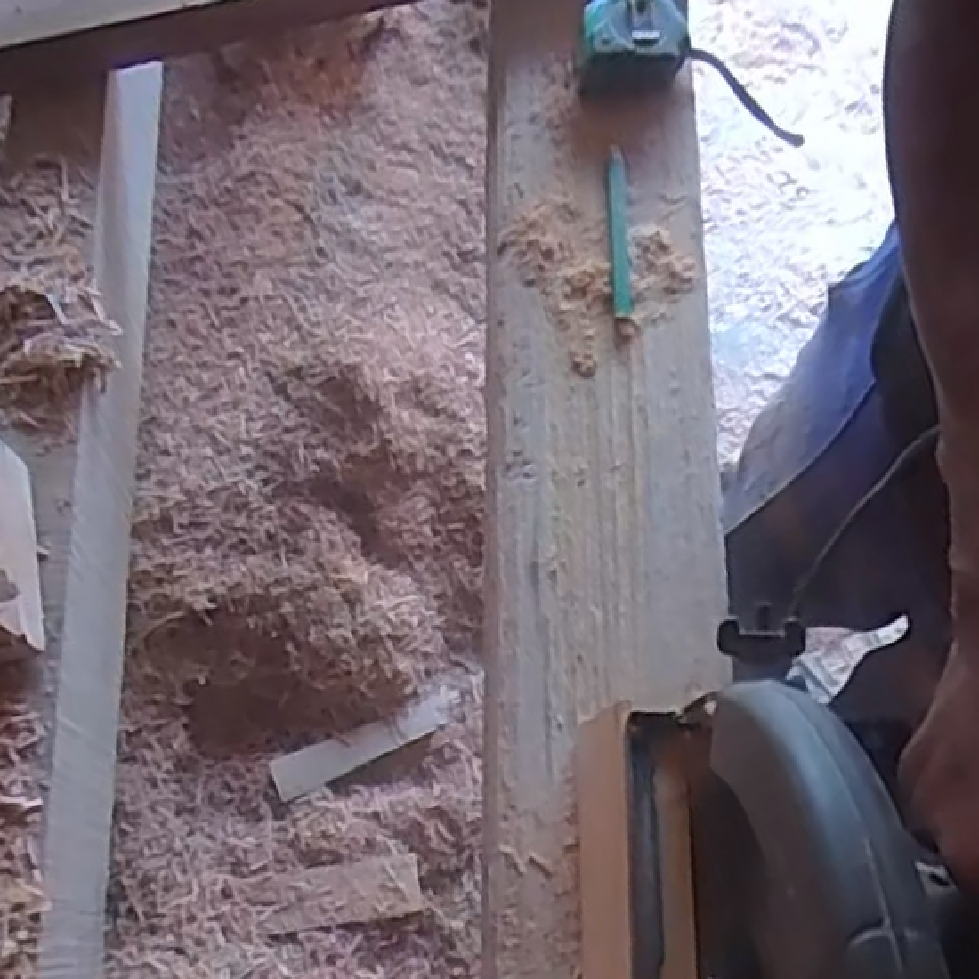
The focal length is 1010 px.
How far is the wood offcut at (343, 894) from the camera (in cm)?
112.9
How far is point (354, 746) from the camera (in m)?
1.194
